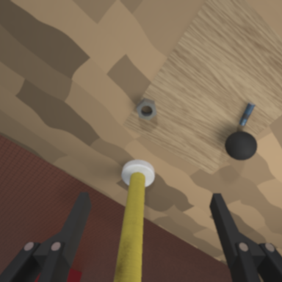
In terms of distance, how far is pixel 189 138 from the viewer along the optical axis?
434 millimetres

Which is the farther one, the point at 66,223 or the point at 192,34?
the point at 192,34

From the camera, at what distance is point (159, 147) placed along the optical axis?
458 millimetres

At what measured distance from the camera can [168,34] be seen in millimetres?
316

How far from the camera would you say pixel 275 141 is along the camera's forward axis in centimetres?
42.2

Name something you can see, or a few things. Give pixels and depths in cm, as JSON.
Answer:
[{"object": "battery", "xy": [247, 114], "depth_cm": 37.2}, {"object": "ball", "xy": [241, 145], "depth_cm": 36.6}, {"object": "nut", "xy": [145, 114], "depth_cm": 39.5}]

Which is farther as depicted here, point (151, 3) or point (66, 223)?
point (151, 3)

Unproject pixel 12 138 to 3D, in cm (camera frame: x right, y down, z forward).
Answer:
(-31.8, -0.6, 47.5)

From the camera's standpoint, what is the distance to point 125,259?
289mm

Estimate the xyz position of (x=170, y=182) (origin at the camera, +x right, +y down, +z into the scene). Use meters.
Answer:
(0.088, 0.123, 0.528)

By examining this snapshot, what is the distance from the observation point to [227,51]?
1.054 ft

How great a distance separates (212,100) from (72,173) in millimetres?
422

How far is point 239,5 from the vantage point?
0.282 metres

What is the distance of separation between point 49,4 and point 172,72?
0.764 feet

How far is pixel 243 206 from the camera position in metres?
0.570

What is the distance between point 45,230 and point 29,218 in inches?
9.25

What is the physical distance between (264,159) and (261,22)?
0.322 metres
